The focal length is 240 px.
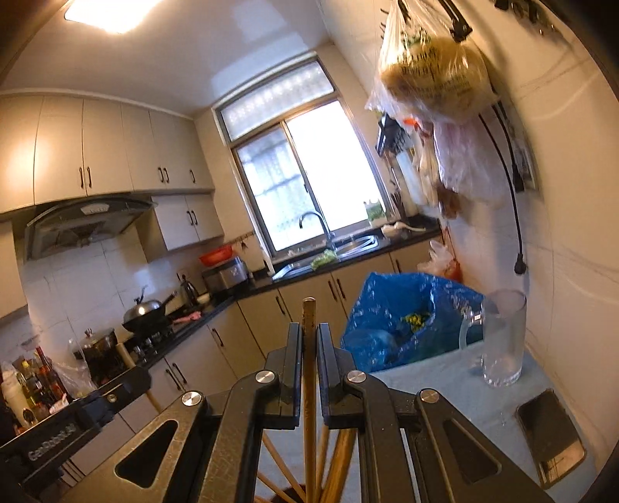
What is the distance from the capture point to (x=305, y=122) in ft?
5.987

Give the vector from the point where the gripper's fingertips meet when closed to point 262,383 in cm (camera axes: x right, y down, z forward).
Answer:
(-1.6, 0.4, -5.4)

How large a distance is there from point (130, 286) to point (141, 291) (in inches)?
3.80

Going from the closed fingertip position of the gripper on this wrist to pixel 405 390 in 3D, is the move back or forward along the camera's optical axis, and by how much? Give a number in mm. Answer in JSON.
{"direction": "forward", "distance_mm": 248}

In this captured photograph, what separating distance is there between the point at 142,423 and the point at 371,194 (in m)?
2.140

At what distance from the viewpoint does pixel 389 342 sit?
2.205 ft

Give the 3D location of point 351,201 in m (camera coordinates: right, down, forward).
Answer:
(0.381, -0.544, 1.899)

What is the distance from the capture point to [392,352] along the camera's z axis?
2.134 feet

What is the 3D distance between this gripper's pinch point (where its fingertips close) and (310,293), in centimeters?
136.1

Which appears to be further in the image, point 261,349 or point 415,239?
point 261,349

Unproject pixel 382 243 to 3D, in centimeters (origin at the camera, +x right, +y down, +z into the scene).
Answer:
(46.7, -14.7, 139.0)

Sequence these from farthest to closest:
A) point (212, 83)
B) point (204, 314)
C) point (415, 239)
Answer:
point (212, 83) > point (204, 314) > point (415, 239)

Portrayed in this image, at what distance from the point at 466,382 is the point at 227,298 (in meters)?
1.532

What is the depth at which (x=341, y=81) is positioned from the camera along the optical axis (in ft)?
5.083

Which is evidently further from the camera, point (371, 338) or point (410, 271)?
point (410, 271)

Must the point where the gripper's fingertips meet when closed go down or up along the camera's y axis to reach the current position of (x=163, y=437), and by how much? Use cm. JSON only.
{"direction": "down", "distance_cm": 1.8}

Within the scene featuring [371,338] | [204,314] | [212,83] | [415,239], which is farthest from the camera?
[212,83]

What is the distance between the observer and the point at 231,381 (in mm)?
1329

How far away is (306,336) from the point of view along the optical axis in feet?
0.375

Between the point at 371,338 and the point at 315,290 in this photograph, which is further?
the point at 315,290

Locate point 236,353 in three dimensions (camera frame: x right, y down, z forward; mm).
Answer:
(-462, 573, 1470)

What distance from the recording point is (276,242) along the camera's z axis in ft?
7.220

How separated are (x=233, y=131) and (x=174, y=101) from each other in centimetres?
72.0

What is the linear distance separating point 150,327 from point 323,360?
142.1 cm

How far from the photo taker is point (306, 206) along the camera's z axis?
2.047 meters

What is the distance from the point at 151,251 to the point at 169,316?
50.9 centimetres

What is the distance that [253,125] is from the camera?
1992 millimetres
